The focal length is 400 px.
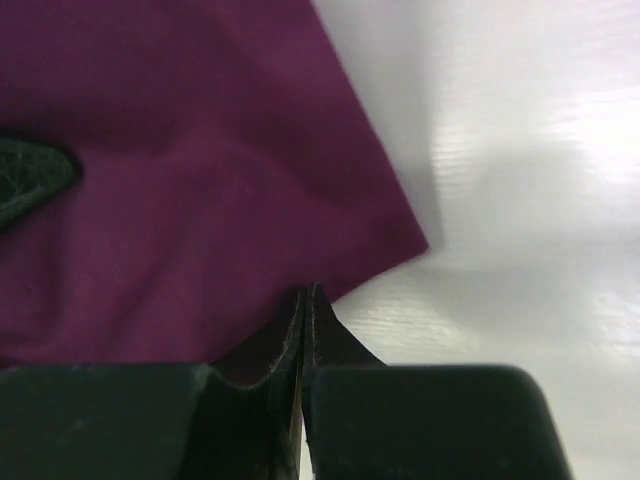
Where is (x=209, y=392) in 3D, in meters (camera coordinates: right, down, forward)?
(-0.010, 0.013, 0.034)

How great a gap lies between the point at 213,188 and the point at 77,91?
0.05m

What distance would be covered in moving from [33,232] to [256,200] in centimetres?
7.9

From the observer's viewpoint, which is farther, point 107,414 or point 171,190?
point 171,190

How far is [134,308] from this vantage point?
0.15 meters

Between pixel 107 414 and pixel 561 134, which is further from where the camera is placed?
pixel 561 134

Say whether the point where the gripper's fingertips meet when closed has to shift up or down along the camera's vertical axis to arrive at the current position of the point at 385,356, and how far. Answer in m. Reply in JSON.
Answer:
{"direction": "down", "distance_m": 0.036}

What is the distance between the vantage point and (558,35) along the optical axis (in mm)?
141

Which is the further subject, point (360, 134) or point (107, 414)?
point (360, 134)

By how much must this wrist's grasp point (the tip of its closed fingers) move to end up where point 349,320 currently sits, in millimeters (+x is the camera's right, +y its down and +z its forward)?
(19, 19, 46)

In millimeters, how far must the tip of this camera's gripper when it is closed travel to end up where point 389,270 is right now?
40

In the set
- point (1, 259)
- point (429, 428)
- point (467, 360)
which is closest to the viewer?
point (429, 428)

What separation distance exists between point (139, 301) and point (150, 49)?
0.297ft

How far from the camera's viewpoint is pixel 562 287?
151 millimetres

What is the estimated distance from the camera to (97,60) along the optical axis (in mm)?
132

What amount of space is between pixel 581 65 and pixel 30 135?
19.3cm

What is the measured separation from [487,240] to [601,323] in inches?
2.00

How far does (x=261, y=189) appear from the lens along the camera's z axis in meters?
0.15

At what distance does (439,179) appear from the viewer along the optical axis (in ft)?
0.55

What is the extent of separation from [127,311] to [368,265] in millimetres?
95

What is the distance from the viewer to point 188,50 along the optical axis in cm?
14.0

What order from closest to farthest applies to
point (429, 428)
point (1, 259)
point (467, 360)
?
point (429, 428), point (1, 259), point (467, 360)

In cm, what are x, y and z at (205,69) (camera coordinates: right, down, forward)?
(-4.2, -6.3, 14.3)

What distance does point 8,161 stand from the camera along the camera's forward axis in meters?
0.12

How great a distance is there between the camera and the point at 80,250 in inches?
5.56

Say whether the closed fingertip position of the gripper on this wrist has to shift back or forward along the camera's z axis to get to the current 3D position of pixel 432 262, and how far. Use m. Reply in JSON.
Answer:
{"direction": "forward", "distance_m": 0.024}

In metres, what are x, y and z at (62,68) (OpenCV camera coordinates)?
(-0.085, -0.057, 0.129)
